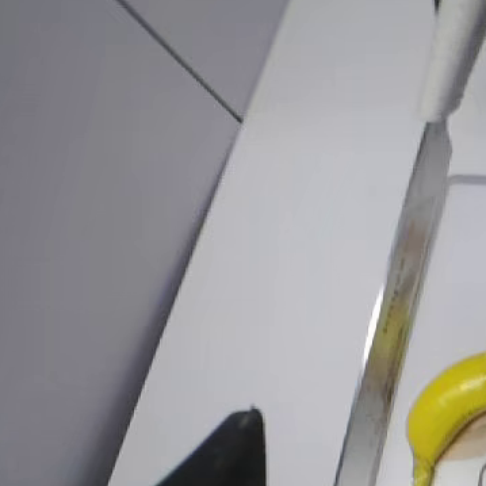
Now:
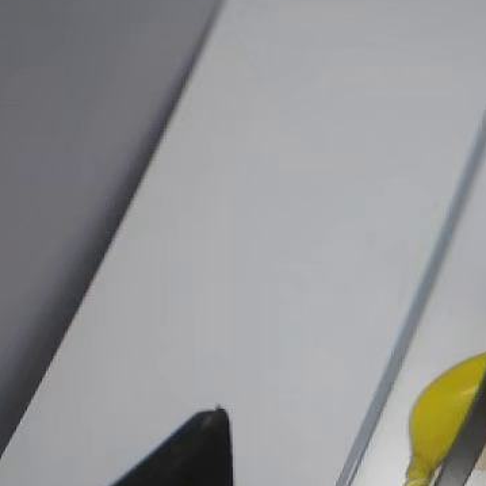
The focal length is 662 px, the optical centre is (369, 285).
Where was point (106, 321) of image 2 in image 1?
[159, 401]
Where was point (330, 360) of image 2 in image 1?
[342, 396]
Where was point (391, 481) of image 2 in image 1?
[402, 481]
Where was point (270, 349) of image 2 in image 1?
[293, 397]
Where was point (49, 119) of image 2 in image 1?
[102, 246]
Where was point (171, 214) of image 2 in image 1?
[202, 306]
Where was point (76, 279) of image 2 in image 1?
[131, 372]
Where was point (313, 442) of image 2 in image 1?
[337, 464]
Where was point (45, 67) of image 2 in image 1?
[96, 207]
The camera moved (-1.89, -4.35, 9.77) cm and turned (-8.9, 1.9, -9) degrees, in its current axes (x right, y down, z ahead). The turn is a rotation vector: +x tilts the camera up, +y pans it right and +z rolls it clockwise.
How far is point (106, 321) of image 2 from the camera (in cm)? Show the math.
Match in image 1: (159, 401)
Lens distortion: small
Corrected for the turn = (159, 401) rotated by (8.9, -1.9, 9) degrees = (130, 262)
Shift in y = 262 - 321 = -59 px
Pixels from centre = 262 - 285 = -23 px
Depth = (focal length · move down - pixels from centre · move ahead) / shift = (662 · (-4.35) - (-23) · 9.77) / (-59) = (-2879.7 - (-224.71)) / (-59) = -2654.99 / (-59) = 45.0 cm
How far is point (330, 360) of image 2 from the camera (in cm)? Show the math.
Match in image 1: (342, 396)
Lens distortion: small
Corrected for the turn = (342, 396) rotated by (8.9, -1.9, 9) degrees = (312, 285)
Shift in y = 285 - 360 = -75 px
Pixels from centre = 285 - 285 = 0 px
Depth = (focal length · move down - pixels from centre · move ahead) / shift = (662 · (-4.35) - 0 · 9.77) / (-75) = (-2879.7 - 0) / (-75) = -2879.7 / (-75) = 38.4 cm
